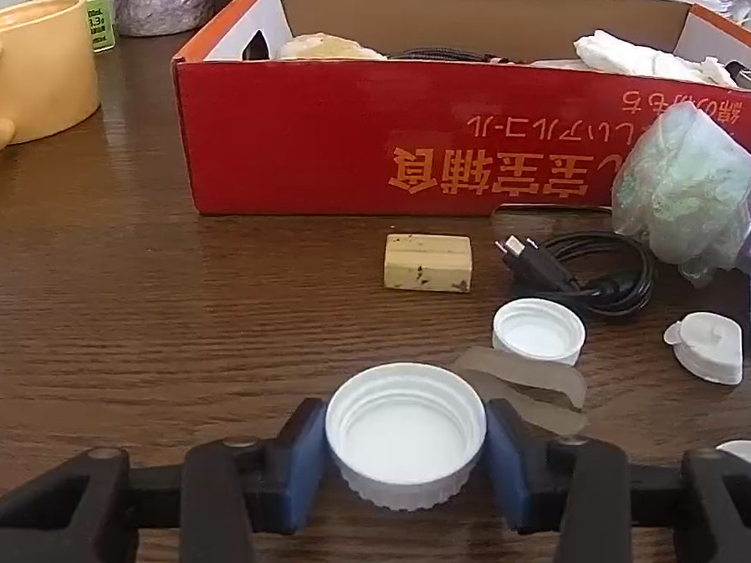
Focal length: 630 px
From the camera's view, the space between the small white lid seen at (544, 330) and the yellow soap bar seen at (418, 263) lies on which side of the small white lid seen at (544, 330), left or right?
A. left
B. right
A

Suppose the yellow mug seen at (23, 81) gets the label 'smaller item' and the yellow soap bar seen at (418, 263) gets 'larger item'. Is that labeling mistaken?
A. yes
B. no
A

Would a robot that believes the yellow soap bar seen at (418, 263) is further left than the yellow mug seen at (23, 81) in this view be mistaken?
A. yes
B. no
A

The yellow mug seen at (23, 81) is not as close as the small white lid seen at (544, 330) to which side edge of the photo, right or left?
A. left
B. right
B

